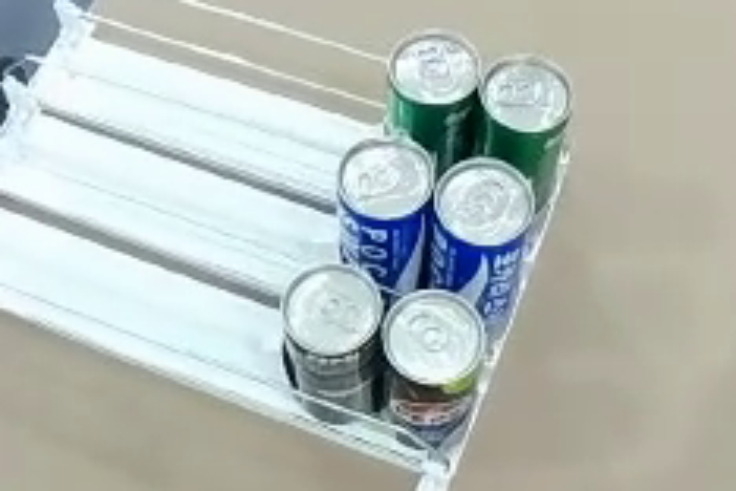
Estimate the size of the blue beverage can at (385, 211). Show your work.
Actual span: about 8.8 cm
Edges: (385, 136), (385, 291)
Span in pixels = 291 - 136 = 155 px
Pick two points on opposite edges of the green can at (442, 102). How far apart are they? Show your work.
Actual span: about 4.8 cm
Edges: (388, 102), (476, 102)
Span in pixels = 476 - 388 = 88 px
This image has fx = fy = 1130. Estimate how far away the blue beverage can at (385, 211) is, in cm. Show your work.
Distance = focal length * actual span / span in pixels = 1130 * 8.8 / 155 = 64.2 cm
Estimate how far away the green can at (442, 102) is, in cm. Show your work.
Distance = focal length * actual span / span in pixels = 1130 * 4.8 / 88 = 61.6 cm
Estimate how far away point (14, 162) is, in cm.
76.8
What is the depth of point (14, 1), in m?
2.04
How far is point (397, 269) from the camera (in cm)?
61.3
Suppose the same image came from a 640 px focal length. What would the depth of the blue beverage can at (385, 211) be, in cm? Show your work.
Distance = focal length * actual span / span in pixels = 640 * 8.8 / 155 = 36.3 cm
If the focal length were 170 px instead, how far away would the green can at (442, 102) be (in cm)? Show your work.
Distance = focal length * actual span / span in pixels = 170 * 4.8 / 88 = 9.3 cm
